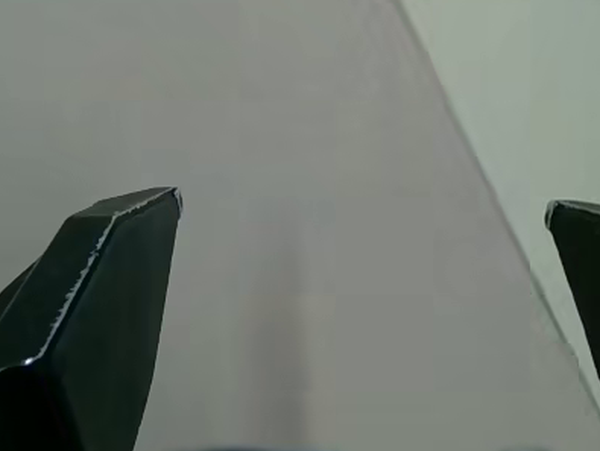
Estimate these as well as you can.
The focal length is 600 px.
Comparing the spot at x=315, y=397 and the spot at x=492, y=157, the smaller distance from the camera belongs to the spot at x=315, y=397.
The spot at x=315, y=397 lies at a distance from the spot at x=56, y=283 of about 13.8 cm.
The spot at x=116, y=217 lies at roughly 7.5 cm from the camera.
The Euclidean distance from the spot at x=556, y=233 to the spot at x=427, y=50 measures 23.6 cm.
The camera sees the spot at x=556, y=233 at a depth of 9.8 cm.
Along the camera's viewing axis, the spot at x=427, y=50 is 31.2 cm out.
